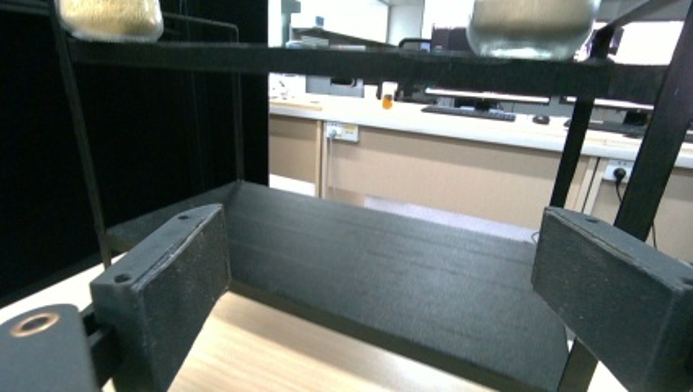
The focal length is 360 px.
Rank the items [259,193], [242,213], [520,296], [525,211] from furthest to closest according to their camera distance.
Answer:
[525,211] > [259,193] > [242,213] > [520,296]

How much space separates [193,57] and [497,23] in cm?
16.8

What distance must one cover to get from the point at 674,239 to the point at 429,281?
4.296ft

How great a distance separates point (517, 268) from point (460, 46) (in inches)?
58.76

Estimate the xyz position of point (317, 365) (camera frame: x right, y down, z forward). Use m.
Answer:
(-0.031, 0.186, 0.388)

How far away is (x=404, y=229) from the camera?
35.5cm

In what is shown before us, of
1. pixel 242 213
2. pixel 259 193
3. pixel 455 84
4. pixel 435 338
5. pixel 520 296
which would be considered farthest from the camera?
pixel 259 193

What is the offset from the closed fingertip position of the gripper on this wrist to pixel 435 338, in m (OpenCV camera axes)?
(0.047, 0.082, 0.107)

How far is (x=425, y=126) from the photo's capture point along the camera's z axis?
1299mm

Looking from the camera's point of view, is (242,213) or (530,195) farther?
(530,195)

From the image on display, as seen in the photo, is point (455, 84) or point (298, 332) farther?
point (298, 332)

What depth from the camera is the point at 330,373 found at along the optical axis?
1.244 feet

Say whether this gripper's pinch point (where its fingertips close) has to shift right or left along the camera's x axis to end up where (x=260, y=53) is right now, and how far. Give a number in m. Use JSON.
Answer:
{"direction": "left", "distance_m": 0.055}

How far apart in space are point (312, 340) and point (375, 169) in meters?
1.116

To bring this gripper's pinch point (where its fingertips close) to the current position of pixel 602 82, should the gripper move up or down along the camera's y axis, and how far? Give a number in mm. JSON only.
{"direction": "up", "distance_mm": 50}

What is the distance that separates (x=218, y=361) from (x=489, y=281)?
11.64 inches

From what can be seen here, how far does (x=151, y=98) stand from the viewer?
1252 millimetres

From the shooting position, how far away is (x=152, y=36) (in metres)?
0.246

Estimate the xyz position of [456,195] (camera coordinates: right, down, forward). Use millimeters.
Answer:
(425, -3, 1364)

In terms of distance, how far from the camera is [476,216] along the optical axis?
135.8 cm

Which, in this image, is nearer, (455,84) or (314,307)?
(455,84)

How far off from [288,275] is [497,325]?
0.496 feet

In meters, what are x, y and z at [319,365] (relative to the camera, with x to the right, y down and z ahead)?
(-0.029, 0.186, 0.388)

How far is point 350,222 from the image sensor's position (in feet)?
1.203

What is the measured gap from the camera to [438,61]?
6.05 inches

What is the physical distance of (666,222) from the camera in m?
1.122

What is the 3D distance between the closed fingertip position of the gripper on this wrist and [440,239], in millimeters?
247
